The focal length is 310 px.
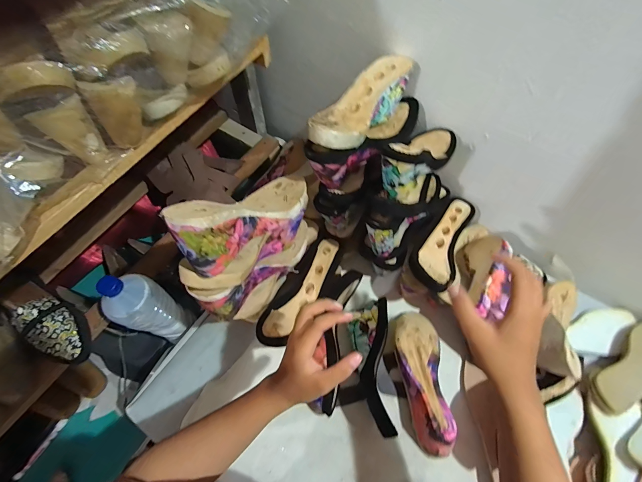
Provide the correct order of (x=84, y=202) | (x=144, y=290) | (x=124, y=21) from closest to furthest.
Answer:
(x=124, y=21)
(x=84, y=202)
(x=144, y=290)

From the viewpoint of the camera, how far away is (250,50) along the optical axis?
527 millimetres

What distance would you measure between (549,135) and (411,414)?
0.496 meters

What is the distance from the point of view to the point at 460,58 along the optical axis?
1.515 ft

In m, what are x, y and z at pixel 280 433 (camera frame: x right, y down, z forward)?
(-0.068, 0.328, 0.523)

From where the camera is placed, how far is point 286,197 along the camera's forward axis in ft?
1.560

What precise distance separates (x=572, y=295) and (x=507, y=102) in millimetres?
398

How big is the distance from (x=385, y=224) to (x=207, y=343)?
0.404 m

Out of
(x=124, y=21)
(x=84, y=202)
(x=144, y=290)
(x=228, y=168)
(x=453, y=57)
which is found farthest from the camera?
(x=228, y=168)

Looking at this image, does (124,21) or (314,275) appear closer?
(124,21)

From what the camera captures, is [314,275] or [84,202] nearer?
[84,202]

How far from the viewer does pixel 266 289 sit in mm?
546

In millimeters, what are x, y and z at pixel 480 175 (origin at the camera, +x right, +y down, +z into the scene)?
(303, -125, 583)

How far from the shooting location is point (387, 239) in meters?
0.493

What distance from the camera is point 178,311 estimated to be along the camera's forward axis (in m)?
0.621

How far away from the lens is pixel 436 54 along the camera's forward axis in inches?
18.66

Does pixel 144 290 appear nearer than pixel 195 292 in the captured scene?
No

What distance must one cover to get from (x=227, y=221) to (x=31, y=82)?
0.237 metres

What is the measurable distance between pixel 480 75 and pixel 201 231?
18.19 inches

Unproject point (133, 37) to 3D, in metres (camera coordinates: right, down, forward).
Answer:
(-0.205, -0.222, 0.336)

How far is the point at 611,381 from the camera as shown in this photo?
0.529 metres

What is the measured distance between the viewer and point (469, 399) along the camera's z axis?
21.11 inches

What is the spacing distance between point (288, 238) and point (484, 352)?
1.073 ft
